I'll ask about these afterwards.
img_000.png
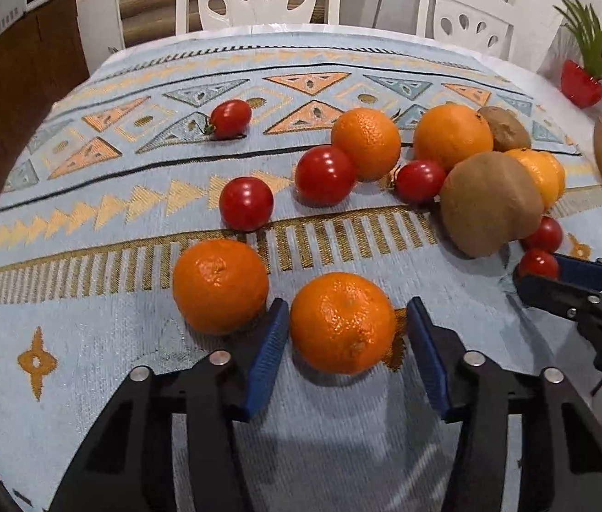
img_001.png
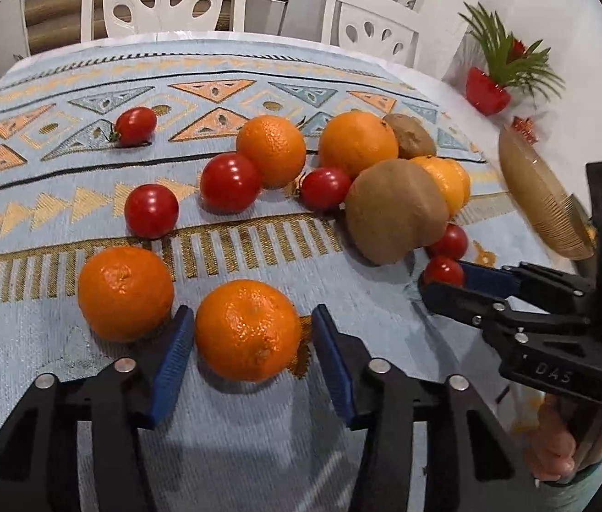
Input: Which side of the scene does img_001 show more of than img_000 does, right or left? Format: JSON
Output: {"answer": "right"}
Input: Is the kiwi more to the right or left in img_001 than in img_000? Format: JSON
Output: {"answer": "left"}
